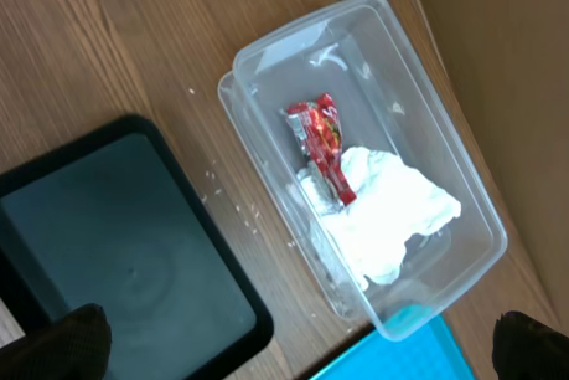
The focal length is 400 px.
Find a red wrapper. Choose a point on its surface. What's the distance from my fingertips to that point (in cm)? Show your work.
Where the fingertips would meet: at (300, 328), depth ~ 9.5 cm
Red wrapper: at (311, 116), depth ~ 46.5 cm
Forward = object depth - fingertip depth = 46.5 - 9.5 = 37.0 cm
Right of the fingertips ~ 0.9 cm
Down from the fingertips ~ -11.3 cm
Straight-line distance = sqrt(forward**2 + right**2 + down**2) = sqrt(37.0**2 + 0.9**2 + (-11.3)**2) = 38.7 cm
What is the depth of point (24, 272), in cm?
37.8
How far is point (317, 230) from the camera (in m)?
0.45
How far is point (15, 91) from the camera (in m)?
0.39
